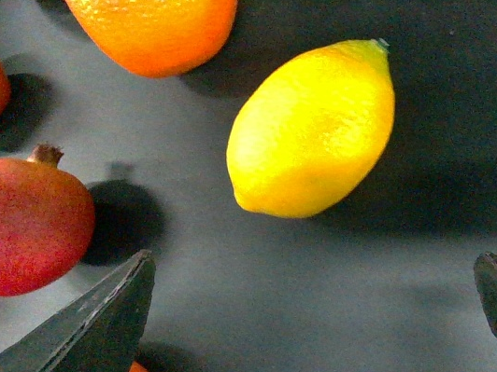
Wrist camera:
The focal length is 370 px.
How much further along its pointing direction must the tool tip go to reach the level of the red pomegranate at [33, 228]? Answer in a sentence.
Counting only the direction the gripper points, the red pomegranate at [33, 228] is ahead of the jaw tips by 7.6cm.

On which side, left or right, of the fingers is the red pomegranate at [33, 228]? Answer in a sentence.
With respect to the fingers, the red pomegranate at [33, 228] is located on the left.

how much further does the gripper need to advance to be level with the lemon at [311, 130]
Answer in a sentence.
Looking down the gripper's axis, the fingertips are behind the lemon at [311, 130] by 5.6cm.

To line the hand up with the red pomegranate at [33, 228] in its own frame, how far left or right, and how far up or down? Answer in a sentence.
The in-plane displacement from the gripper axis to the red pomegranate at [33, 228] amounts to 13.6cm left and 4.6cm down.

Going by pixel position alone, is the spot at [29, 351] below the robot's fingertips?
Yes.

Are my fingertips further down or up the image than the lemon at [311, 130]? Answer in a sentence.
In the image, the fingertips appear further down.

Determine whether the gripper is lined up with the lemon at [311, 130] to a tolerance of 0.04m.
Yes.

